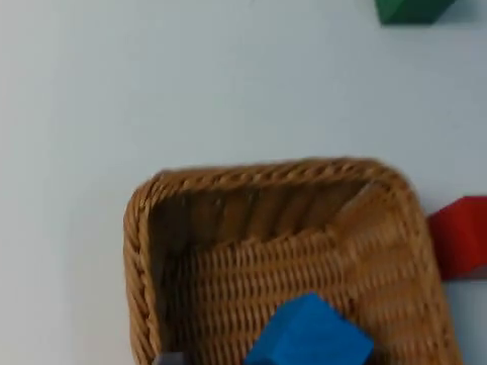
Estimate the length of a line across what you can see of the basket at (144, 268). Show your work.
True span ≈ 20.3 cm
Opposite edges: (127, 303), (447, 303)
Span in pixels = 447 - 127 = 320 px
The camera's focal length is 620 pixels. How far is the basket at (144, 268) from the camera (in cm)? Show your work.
Distance from the camera = focal length × true span / span in pixels = 620 × 20.3 / 320 = 39.3 cm
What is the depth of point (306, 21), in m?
0.52
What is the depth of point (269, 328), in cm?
40.2
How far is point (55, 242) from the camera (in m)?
0.42
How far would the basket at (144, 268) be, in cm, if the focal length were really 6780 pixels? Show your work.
Distance from the camera = focal length × true span / span in pixels = 6780 × 20.3 / 320 = 430.1 cm
